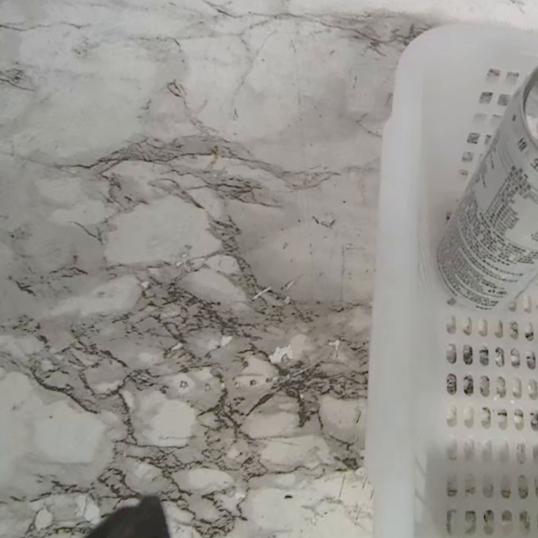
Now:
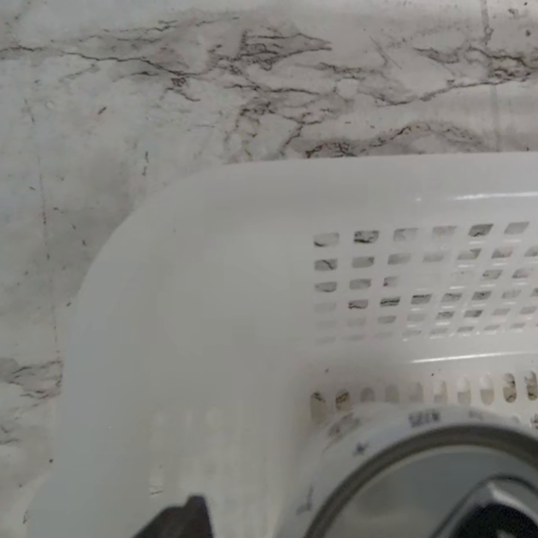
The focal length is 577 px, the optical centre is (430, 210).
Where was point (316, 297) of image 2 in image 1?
[474, 121]
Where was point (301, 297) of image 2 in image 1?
[468, 117]
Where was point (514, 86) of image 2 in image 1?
out of view
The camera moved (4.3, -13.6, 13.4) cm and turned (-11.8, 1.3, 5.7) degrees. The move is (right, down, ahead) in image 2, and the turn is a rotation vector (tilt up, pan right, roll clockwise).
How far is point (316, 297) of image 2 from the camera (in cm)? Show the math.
Match in image 1: (474, 121)
Lens distortion: small, but non-square pixels can throw off triangulation
Estimated depth ≈ 16.9 cm
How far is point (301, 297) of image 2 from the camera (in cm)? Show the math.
Match in image 1: (468, 117)
Lens distortion: small, but non-square pixels can throw off triangulation
Estimated depth ≈ 16.5 cm
